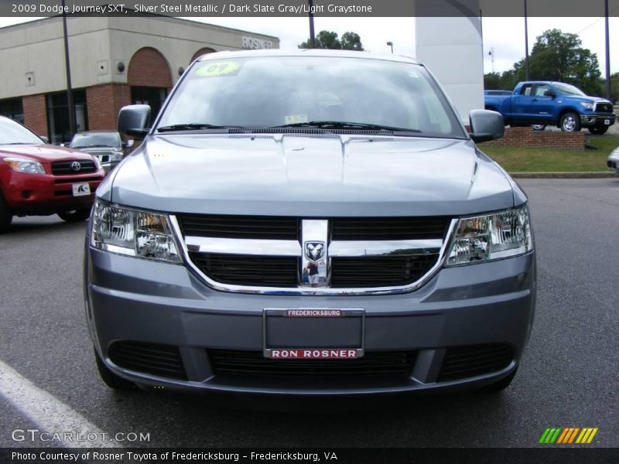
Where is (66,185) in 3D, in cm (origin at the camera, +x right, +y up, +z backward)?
(-308, 59, -855)

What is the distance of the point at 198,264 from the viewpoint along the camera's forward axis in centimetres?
228

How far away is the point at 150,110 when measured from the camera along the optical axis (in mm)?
4230

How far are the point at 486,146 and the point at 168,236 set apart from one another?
20.4 m

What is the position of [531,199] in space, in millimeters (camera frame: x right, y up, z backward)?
(3619, 524, -11016)

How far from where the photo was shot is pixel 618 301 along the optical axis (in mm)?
4688

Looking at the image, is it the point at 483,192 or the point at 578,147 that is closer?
the point at 483,192

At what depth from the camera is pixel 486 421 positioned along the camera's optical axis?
9.15 ft

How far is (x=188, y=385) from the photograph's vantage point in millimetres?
2262

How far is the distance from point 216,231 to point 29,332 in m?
2.32

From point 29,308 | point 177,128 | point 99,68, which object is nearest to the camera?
point 177,128

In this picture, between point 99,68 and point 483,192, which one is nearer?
point 483,192

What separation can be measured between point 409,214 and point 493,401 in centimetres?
117

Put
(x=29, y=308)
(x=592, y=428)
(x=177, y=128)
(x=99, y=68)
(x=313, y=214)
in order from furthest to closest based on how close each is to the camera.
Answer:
(x=99, y=68) → (x=29, y=308) → (x=177, y=128) → (x=592, y=428) → (x=313, y=214)

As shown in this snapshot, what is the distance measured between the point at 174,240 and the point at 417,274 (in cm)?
84

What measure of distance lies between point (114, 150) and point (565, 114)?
14.0 meters

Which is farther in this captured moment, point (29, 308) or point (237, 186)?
point (29, 308)

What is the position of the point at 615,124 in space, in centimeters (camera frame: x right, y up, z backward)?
(1229, 430, -2709)

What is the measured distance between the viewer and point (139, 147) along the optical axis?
3209mm

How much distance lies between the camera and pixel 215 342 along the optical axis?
2191 mm

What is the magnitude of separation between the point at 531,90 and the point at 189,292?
21.6m

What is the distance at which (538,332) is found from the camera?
4012 millimetres

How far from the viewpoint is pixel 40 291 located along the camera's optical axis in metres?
5.12
